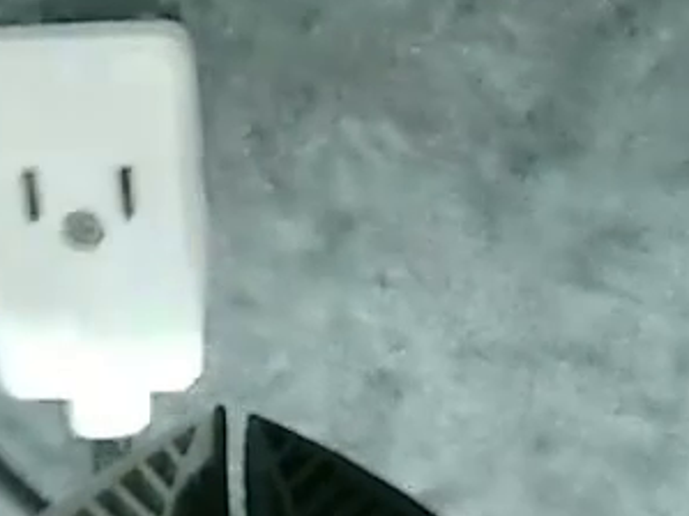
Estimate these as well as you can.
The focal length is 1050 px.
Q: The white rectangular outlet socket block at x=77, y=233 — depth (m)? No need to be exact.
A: Approximately 0.14 m.
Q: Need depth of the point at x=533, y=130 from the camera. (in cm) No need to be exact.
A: It's about 15 cm away.
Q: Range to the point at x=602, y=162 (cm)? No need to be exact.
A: Looks like 16 cm.
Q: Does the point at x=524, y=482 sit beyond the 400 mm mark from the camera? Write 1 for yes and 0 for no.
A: 0
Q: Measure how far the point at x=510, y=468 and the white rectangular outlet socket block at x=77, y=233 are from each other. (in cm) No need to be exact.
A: roughly 8 cm
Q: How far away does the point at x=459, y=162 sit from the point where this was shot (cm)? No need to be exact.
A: Depth: 15 cm.
